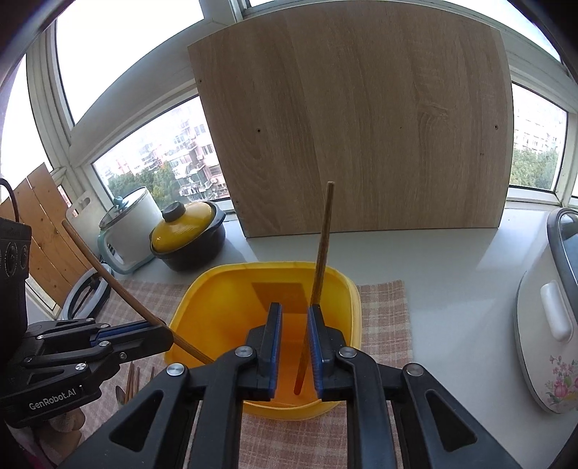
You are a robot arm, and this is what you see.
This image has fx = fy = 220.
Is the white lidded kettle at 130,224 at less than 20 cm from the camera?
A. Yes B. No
B.
